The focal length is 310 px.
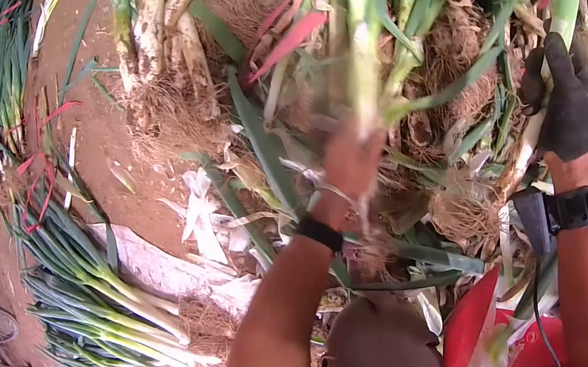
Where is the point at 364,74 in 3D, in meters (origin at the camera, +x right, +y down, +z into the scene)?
(0.092, -0.146, 0.385)

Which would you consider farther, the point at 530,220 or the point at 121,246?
the point at 121,246

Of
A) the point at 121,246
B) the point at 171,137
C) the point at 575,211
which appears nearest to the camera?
the point at 575,211

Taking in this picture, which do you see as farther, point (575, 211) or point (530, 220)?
point (530, 220)

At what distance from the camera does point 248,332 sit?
0.931ft

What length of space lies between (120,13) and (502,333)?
0.816 metres

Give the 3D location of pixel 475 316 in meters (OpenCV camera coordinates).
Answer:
(0.163, 0.131, 0.233)

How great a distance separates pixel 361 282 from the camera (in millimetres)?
459

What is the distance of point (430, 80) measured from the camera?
429 mm

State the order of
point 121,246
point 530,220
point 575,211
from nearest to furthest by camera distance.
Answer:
point 575,211 < point 530,220 < point 121,246

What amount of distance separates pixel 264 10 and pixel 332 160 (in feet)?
1.015

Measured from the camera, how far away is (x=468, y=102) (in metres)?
0.439

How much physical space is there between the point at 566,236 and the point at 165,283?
880 millimetres

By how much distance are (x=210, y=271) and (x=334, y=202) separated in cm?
48.5

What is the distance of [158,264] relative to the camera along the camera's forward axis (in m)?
0.769

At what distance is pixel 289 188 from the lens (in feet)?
1.595

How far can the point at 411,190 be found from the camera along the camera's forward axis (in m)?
0.526

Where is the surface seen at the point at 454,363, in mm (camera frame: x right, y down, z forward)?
(136, 170, 217)

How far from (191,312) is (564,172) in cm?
80.9

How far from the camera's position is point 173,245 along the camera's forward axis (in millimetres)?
736

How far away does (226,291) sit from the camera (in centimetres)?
71.3

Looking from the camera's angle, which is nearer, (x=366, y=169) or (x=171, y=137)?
(x=366, y=169)

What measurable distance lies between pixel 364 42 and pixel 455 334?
36.4 cm
